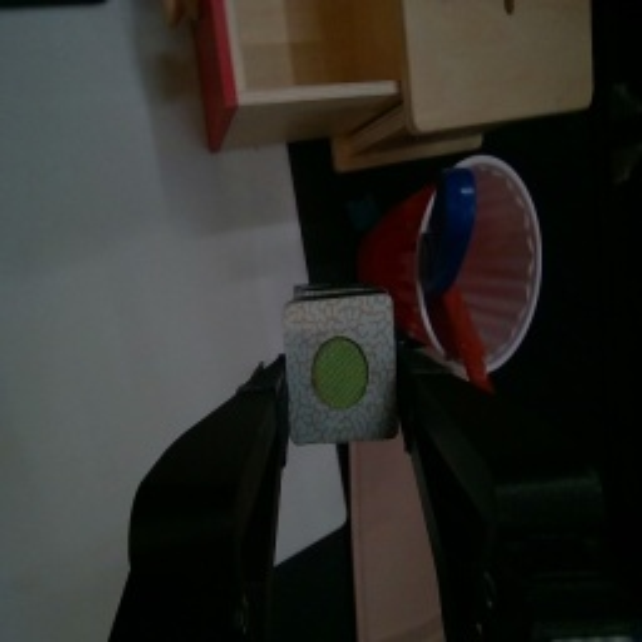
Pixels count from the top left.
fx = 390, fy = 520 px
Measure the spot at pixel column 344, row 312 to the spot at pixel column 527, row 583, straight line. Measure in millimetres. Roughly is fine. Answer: ~83 millimetres.
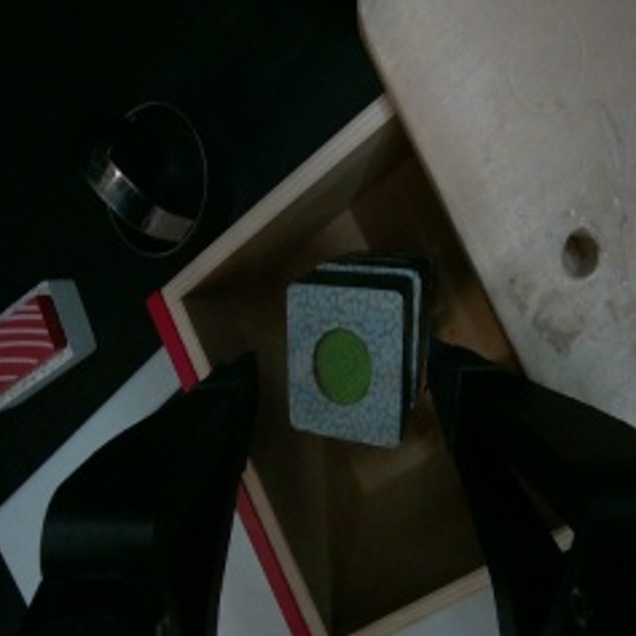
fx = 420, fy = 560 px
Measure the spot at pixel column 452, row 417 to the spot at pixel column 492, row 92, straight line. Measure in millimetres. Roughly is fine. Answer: ~70 millimetres.
